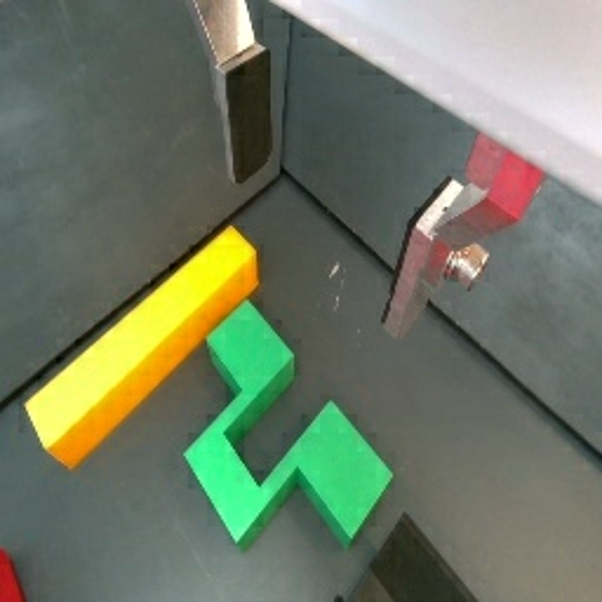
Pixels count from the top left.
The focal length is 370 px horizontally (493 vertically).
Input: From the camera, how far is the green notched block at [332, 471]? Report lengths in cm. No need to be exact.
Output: 26 cm.
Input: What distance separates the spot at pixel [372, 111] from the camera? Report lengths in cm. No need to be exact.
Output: 34 cm.
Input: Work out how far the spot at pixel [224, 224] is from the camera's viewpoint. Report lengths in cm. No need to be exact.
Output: 41 cm.
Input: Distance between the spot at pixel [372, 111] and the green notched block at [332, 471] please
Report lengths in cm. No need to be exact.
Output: 24 cm.
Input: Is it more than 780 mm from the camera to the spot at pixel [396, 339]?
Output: No.
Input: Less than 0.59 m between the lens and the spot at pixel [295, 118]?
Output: Yes.
